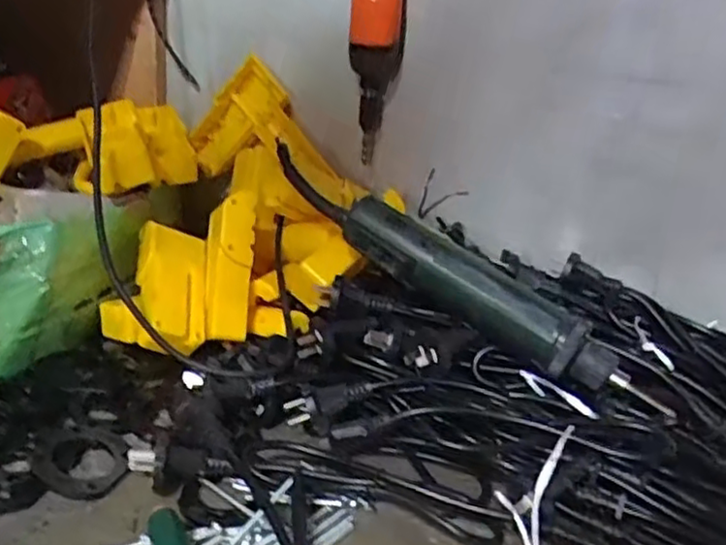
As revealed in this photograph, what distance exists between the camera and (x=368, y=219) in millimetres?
507

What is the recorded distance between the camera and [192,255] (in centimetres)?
56.0

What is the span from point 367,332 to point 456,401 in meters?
0.078

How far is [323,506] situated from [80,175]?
1.061 ft

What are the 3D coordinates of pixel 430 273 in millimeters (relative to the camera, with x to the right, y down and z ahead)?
(47, 1, 489)

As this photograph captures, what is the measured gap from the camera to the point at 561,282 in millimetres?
558

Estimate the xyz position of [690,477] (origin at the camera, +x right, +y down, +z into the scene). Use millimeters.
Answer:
(200, 125, 431)

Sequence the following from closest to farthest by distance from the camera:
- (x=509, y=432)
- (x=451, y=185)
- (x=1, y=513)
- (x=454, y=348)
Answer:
(x=1, y=513), (x=509, y=432), (x=454, y=348), (x=451, y=185)

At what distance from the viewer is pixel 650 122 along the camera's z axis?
519mm

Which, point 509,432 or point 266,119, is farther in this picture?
point 266,119

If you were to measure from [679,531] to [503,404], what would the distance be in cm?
12.5

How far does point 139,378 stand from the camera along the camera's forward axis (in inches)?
20.73

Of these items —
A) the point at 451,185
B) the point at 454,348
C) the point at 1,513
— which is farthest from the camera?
the point at 451,185

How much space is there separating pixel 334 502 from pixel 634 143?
34.9 centimetres

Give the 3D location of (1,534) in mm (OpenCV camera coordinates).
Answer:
(-190, 138, 372)

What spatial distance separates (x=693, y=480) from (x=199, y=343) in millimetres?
348

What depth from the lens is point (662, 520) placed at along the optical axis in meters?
0.407

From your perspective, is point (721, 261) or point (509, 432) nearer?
point (509, 432)

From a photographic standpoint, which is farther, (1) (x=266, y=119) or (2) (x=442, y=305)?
(1) (x=266, y=119)

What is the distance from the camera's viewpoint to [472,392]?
477mm

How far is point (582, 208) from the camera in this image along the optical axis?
0.610 metres

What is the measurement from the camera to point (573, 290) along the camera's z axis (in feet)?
1.818

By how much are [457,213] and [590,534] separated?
32.6 centimetres
